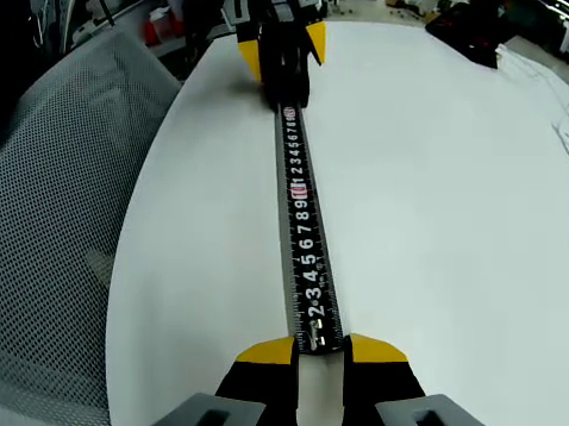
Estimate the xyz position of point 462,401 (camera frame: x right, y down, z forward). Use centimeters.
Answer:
(9.2, 10.7, 8.3)

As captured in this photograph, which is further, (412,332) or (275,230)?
(275,230)

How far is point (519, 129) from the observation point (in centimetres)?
18.3

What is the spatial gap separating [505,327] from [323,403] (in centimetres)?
11.9

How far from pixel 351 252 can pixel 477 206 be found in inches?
4.14

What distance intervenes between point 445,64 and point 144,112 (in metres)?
0.435

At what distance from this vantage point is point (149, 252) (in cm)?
16.6

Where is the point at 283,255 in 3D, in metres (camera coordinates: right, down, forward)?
(-0.001, 0.025, 0.150)

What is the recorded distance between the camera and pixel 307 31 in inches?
8.11

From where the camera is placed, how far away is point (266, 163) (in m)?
0.195

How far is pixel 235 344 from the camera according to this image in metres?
0.126

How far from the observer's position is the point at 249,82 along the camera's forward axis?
0.922ft

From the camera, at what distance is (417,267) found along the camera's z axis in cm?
13.3

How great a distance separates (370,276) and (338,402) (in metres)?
0.074

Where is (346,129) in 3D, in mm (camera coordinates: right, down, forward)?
(52, -73, 204)

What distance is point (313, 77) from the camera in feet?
0.861

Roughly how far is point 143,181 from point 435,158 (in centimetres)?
25.6

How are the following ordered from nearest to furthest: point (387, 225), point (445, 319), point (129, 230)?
point (445, 319)
point (387, 225)
point (129, 230)

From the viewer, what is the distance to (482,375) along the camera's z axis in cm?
8.8

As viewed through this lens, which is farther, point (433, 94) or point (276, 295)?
point (433, 94)

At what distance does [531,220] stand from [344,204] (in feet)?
0.523

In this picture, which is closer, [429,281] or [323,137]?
[429,281]

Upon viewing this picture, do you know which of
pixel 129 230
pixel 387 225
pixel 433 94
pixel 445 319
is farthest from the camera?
pixel 433 94
